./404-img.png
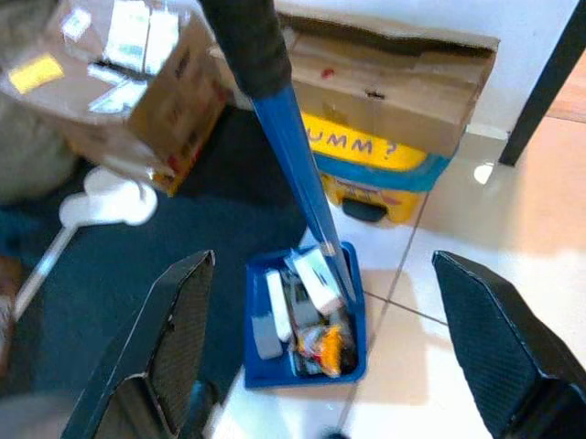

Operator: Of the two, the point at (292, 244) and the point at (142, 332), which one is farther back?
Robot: The point at (292, 244)
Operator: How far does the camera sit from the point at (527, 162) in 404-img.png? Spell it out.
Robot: Eighty-three centimetres
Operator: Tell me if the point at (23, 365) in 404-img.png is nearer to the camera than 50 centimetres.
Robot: No
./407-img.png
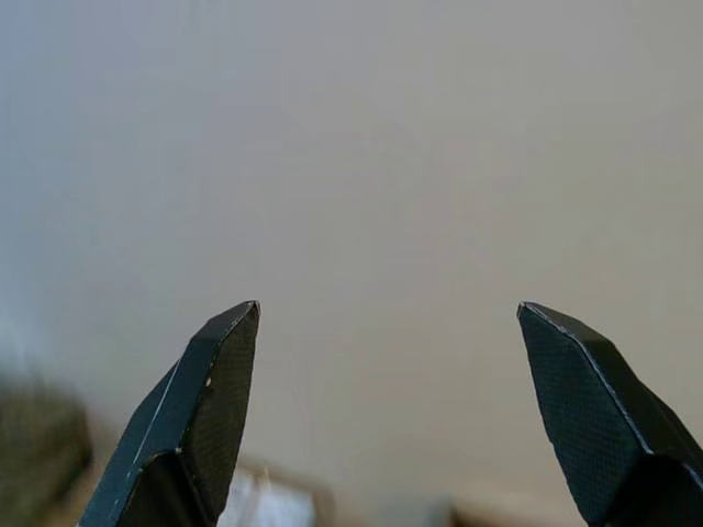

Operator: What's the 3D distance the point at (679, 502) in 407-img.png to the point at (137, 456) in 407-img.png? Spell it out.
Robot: Eight centimetres
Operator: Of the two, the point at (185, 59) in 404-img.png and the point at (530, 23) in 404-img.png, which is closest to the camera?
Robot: The point at (530, 23) in 404-img.png
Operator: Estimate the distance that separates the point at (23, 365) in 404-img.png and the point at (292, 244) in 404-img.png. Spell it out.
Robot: Seventy-four centimetres
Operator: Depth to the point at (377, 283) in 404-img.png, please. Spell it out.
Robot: Eighty-one centimetres
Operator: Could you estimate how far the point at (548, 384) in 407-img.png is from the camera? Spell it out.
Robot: Ten centimetres
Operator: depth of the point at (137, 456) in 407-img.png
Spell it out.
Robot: Six centimetres
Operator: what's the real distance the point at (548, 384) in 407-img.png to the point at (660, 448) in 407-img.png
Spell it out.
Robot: Three centimetres
